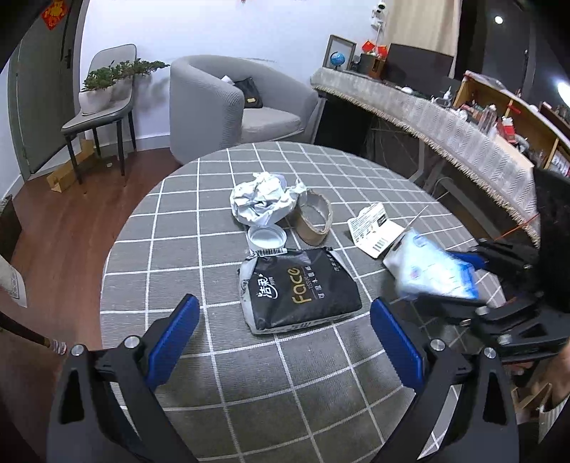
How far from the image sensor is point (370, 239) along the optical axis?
211 mm

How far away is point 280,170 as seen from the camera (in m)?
0.28

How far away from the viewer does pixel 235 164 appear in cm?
26.7

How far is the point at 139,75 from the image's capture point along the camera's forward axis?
2.918 feet

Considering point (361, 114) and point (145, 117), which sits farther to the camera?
point (361, 114)

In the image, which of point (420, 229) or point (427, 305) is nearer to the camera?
point (427, 305)

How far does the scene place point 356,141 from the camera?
5.217 ft

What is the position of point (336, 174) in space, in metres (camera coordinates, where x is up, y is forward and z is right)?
(0.088, 0.301, 0.076)

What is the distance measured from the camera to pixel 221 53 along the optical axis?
1010 mm

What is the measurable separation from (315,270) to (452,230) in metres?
0.28

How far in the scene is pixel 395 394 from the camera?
0.348 feet

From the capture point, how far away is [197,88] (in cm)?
66.8

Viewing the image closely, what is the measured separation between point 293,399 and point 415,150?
1.54 meters

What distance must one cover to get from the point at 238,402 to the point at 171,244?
0.13 metres

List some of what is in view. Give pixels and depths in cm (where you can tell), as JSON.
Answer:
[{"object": "wooden floor", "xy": [64, 214]}, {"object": "crumpled white wrapper", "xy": [262, 199], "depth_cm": 16.3}, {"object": "long cloth-covered counter", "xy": [445, 118], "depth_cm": 60.5}, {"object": "white lid", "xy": [267, 238], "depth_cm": 18.1}, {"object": "brown tape ring", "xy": [314, 217]}, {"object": "SanDisk card package", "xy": [376, 225], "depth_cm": 22.6}]

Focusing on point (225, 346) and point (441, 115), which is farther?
point (441, 115)

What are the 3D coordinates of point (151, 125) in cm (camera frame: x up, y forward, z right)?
(77.9, 119.3, -93.1)

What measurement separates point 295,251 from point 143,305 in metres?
0.12
